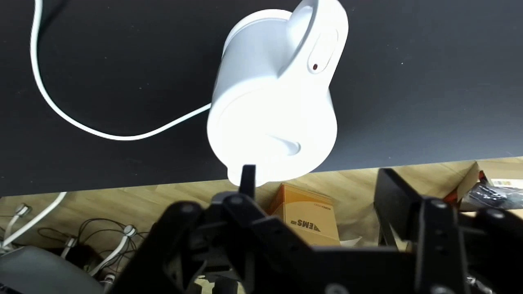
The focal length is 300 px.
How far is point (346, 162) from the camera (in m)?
0.544
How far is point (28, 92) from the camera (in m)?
0.469
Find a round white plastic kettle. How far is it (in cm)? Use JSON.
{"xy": [273, 127], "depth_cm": 27.1}
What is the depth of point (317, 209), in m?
1.658
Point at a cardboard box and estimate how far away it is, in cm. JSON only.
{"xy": [304, 208], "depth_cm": 161.2}
